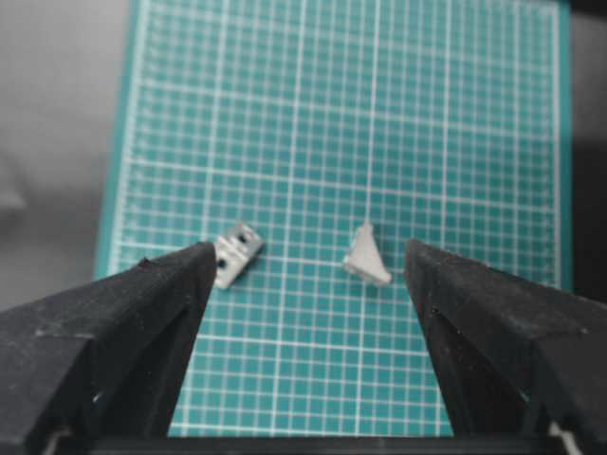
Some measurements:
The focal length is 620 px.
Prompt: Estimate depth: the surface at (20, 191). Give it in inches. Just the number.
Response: 13.3

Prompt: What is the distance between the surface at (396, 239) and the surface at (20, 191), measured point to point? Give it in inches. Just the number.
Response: 8.5

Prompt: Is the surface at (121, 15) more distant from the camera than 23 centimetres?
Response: Yes

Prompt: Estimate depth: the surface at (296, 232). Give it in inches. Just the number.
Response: 14.3

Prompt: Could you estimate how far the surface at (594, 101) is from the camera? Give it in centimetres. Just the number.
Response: 41.4

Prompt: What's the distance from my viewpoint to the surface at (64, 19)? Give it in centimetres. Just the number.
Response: 35.7

